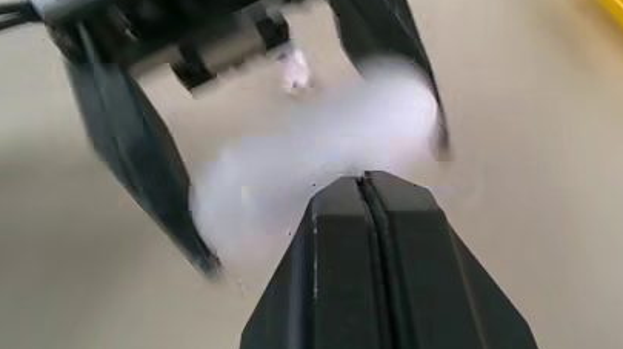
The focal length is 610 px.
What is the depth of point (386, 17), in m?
0.150
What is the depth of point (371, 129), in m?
0.126
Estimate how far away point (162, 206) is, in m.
0.129
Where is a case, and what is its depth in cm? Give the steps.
Pixel: (309, 154)
Edges: (201, 230), (429, 87)
Apparent span = √((429 − 201)² + (230 − 87)²) = 269 px
Physical span ≈ 5.8 cm
Depth = focal length × physical span ÷ apparent span = 610 × 5.8 ÷ 269 = 13.2 cm
